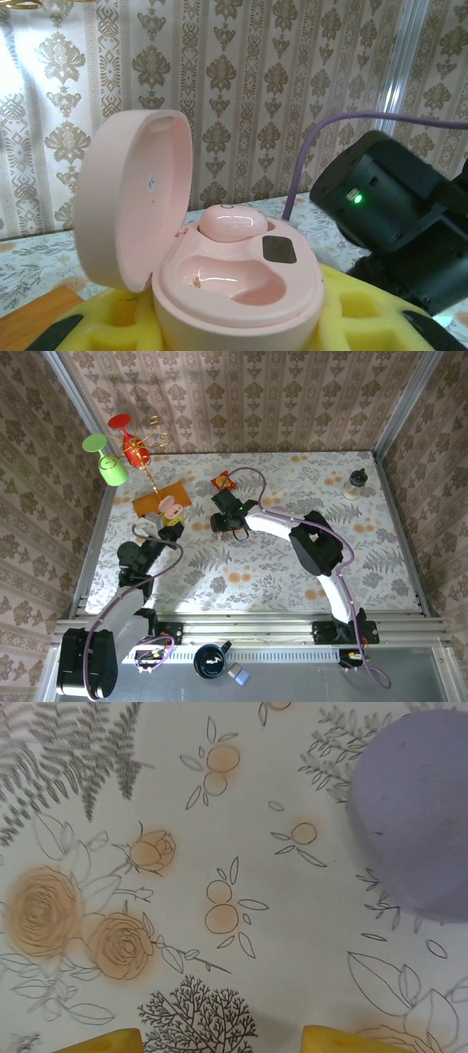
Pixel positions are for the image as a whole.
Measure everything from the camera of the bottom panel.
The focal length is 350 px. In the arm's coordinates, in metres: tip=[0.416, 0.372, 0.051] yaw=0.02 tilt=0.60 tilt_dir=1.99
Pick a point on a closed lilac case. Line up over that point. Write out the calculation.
Closed lilac case: at (432, 817)
Spot straight below the gripper: (244, 1021)
Error right in the picture ≈ 0.056 m
Error up in the picture ≈ 0.059 m
Picture right, in the arm's axes = (cos(yaw), sin(yaw)) = (cos(0.02), sin(0.02)) = (1.000, 0.020)
Picture up, in the arm's axes = (-sin(yaw), cos(yaw)) = (-0.020, 1.000)
Move = error right · picture right + error up · picture up = 0.056 · (1.000, 0.020) + 0.059 · (-0.020, 1.000) = (0.055, 0.060) m
Goal = tip + move = (0.416, 0.372) + (0.055, 0.060) = (0.471, 0.432) m
Length of the move = √(0.055² + 0.060²) = 0.081 m
Lined up to begin with (within 0.02 m)? 0.081 ≥ 0.02, so no
